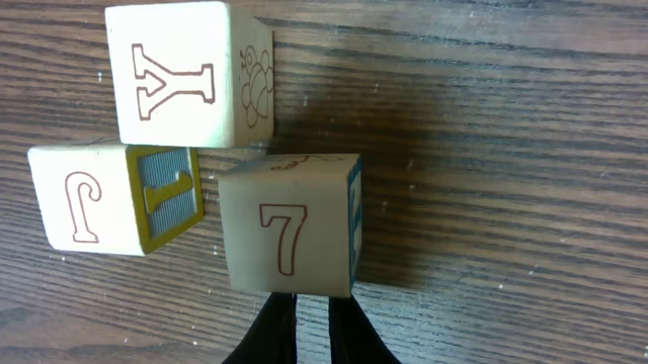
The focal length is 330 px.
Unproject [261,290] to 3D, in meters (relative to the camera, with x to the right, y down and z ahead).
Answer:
(-0.014, 0.027, 0.079)

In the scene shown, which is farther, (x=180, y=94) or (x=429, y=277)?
(x=429, y=277)

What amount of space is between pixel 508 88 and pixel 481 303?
0.209 feet

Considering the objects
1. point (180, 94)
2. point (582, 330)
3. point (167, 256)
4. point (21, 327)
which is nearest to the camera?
point (180, 94)

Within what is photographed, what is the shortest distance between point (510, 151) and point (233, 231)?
0.08m

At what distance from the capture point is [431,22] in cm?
8.6

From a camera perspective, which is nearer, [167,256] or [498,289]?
[498,289]

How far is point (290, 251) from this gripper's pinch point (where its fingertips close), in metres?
0.03

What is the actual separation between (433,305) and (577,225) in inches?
1.83

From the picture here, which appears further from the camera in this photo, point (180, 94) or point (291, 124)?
point (291, 124)

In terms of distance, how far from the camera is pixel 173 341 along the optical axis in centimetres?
13.0

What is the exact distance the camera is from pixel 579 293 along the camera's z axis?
0.09m

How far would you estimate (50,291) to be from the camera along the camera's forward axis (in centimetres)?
13.8

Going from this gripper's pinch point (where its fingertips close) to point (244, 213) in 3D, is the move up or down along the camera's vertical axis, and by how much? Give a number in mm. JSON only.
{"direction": "up", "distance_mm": 27}

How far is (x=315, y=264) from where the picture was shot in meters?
0.07

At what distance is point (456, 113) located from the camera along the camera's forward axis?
0.09 meters

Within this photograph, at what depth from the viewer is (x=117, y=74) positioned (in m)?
0.07

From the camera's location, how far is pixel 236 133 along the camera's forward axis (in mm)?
75

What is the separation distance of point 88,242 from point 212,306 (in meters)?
0.05

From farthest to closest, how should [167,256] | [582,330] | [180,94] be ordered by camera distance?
[167,256]
[582,330]
[180,94]

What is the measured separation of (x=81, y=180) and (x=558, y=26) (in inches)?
4.94

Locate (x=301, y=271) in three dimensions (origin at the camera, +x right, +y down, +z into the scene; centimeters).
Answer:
(-0.5, 2.1, 7.6)

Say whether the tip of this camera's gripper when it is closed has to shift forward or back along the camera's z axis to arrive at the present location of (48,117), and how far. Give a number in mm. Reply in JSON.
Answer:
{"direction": "forward", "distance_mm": 23}

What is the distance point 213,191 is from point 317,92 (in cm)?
4.8

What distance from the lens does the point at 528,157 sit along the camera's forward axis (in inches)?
3.47

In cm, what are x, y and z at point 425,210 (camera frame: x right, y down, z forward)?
(3.1, 0.9, 9.7)

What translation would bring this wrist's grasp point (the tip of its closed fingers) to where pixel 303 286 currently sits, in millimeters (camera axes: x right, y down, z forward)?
(-4, -10, -18)
